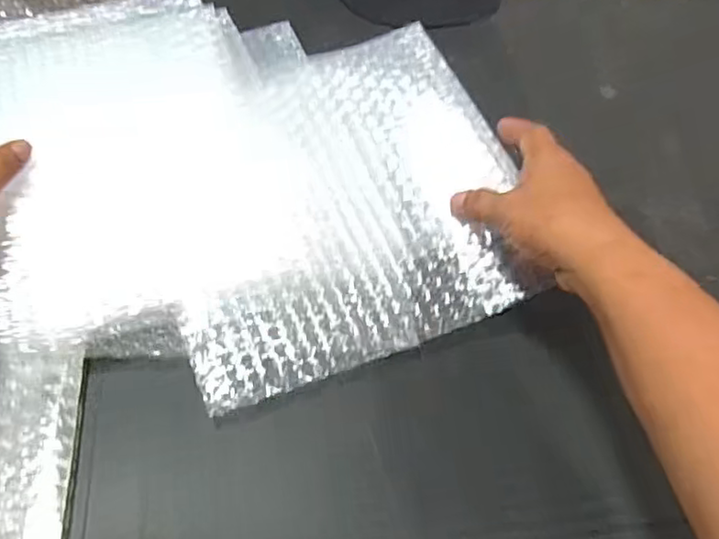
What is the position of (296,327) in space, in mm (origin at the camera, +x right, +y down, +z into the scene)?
(-41, 37, 406)

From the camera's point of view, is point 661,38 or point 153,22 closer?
point 153,22

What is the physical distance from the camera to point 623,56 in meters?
0.635

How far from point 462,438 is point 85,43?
1.216 ft

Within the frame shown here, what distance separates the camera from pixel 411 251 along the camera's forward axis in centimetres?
44.2

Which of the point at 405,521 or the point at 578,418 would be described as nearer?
the point at 405,521

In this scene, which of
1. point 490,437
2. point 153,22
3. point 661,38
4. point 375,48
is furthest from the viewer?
point 661,38

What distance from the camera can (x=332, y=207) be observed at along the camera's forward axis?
0.446m

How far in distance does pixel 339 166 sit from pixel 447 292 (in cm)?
11.7

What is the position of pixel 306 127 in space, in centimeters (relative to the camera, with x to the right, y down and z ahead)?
(-3.9, -10.3, 46.1)

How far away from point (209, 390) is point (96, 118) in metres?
0.202

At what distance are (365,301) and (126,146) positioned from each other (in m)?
0.195

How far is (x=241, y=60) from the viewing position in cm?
47.0

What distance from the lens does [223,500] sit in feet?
1.182

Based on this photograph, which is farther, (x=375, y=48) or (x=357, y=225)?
(x=375, y=48)

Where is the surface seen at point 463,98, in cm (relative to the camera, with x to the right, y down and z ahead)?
(7.3, -12.3, 47.4)

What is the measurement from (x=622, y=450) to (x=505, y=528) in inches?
3.42

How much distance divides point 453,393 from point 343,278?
0.101 metres

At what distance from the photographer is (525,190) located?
15.97 inches

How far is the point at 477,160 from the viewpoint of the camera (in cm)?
45.9

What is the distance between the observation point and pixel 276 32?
527mm

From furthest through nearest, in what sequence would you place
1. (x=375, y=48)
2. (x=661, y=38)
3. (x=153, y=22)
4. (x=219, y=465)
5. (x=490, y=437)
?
(x=661, y=38) > (x=375, y=48) > (x=153, y=22) > (x=490, y=437) > (x=219, y=465)

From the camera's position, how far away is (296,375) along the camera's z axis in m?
0.393
